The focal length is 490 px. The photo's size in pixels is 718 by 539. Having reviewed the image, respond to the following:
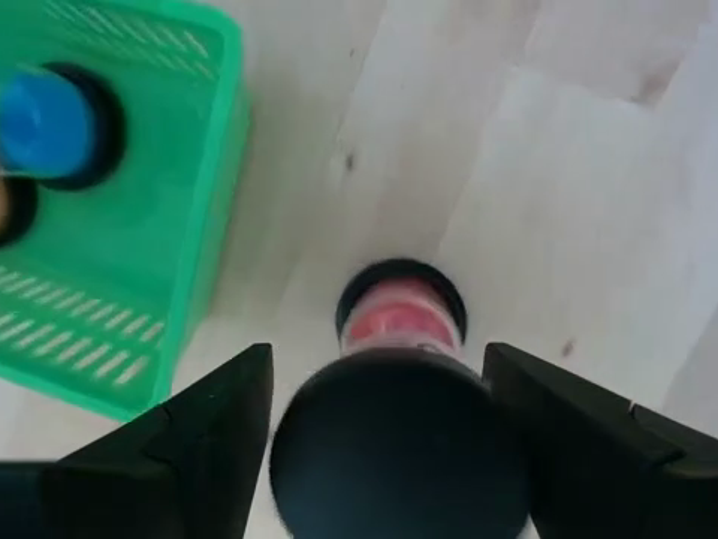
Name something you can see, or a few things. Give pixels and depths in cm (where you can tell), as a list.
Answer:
- green tray [148,300]: 18.8 cm
- top cap [395,458]: 7.0 cm
- small hourglass [401,306]

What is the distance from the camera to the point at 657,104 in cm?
15.7

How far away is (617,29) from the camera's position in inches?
6.07

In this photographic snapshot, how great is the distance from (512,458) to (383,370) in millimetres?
22

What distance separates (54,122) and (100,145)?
22mm

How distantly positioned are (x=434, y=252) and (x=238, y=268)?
73mm

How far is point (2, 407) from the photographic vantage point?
20.8cm

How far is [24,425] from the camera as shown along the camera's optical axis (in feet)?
0.682

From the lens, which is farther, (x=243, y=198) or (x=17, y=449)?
(x=17, y=449)

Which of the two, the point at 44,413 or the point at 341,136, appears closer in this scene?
the point at 341,136

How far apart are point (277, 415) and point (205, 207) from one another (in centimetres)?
10.2

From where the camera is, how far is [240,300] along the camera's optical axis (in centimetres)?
18.4

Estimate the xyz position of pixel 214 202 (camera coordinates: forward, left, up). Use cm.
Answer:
(13.2, 4.0, 1.8)

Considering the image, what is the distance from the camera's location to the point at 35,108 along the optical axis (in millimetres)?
140

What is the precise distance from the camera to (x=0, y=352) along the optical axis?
0.459 ft

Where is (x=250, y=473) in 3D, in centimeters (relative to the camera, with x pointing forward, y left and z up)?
(8.6, 2.0, -3.7)

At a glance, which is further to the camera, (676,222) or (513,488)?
(676,222)

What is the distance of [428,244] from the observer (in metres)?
0.173
